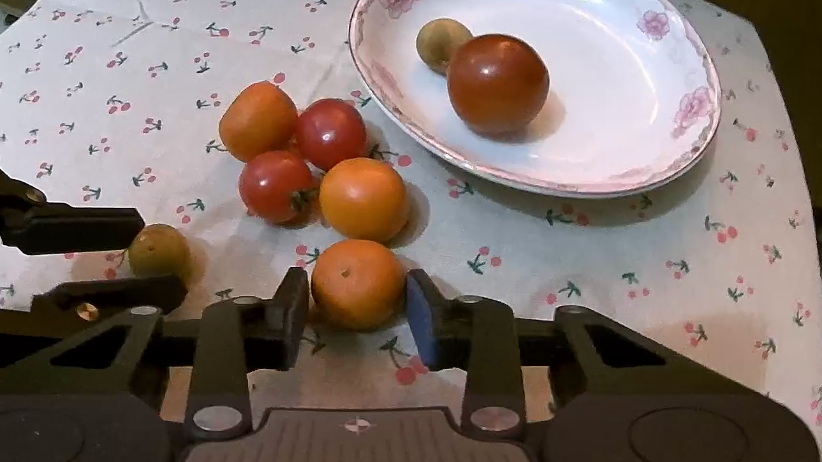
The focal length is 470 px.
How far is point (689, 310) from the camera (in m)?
0.15
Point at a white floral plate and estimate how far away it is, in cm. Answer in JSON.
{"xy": [631, 111], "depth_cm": 20.3}
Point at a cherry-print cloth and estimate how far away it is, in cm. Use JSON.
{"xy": [99, 100], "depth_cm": 24.6}
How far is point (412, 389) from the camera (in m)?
0.15
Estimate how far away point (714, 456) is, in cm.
3.8
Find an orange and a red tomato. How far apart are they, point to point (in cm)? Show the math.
Orange: pixel (358, 278), depth ≈ 13.5 cm
Red tomato: pixel (330, 129), depth ≈ 18.8 cm
Difference in the image plane ≈ 4.9 cm
Depth difference = 18.8 − 13.5 = 5.3 cm
Distance = √(difference in the image plane² + depth difference²) = √(4.9² + 5.3²) = 7.2 cm
